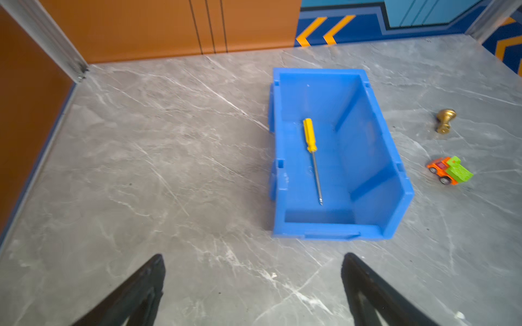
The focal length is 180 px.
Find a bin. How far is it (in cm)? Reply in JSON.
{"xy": [367, 147], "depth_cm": 27.6}
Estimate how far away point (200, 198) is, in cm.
31.7
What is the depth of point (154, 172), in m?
0.340
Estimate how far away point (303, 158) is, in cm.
35.4
